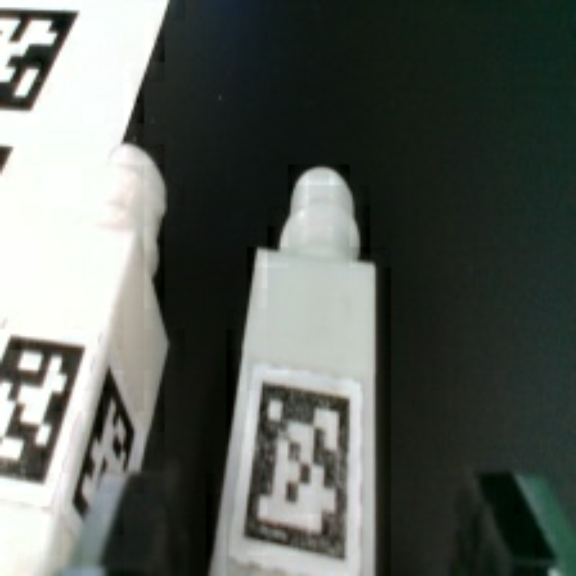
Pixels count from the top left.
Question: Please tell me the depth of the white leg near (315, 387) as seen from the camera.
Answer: 8.8 cm

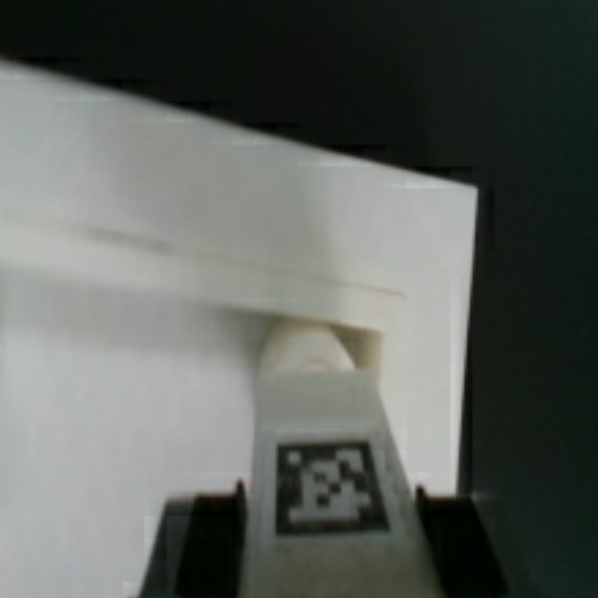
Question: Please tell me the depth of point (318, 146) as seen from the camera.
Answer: 14.9 cm

